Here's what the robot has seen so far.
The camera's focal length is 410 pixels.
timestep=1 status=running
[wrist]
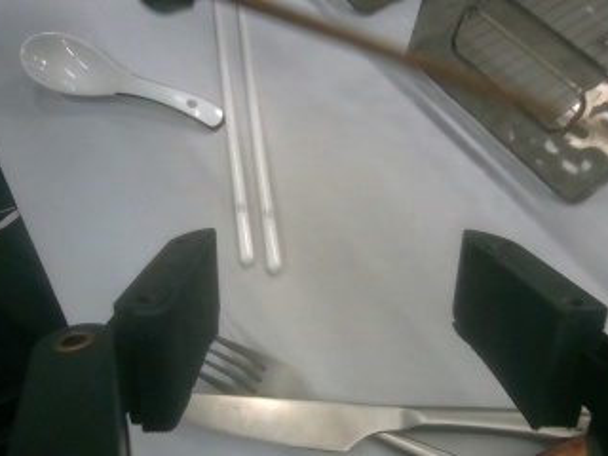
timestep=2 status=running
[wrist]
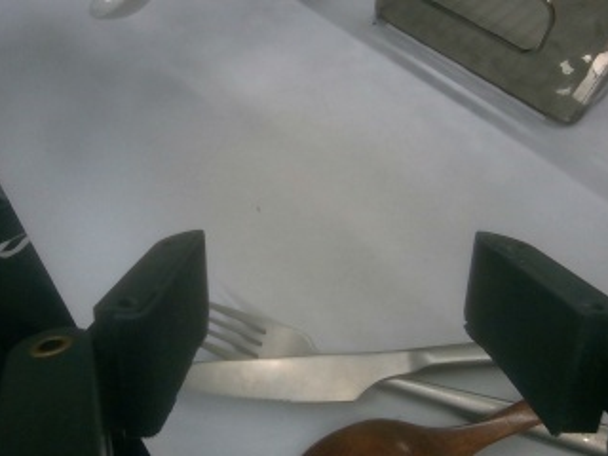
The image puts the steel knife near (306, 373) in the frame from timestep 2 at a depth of 17.8 centimetres.
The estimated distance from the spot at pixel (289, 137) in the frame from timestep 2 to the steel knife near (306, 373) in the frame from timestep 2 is 13.7 centimetres.
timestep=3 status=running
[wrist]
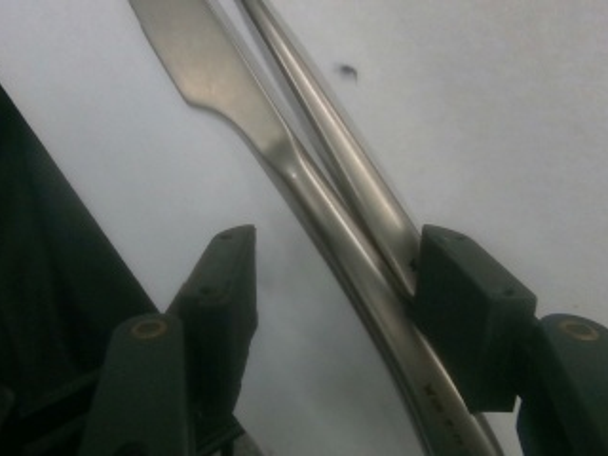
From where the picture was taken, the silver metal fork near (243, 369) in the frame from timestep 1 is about 19.5 centimetres away.
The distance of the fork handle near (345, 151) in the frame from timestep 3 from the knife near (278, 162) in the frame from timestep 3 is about 1.9 centimetres.
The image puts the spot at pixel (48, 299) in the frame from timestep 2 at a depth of 26.6 centimetres.
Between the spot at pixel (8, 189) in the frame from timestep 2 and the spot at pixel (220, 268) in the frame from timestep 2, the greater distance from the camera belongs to the spot at pixel (8, 189) in the frame from timestep 2.
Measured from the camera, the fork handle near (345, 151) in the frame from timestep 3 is 11.6 centimetres away.
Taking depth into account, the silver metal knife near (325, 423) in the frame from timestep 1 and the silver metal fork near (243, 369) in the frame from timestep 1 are 4.4 centimetres apart.
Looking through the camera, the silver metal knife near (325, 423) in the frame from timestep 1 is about 18.3 centimetres away.
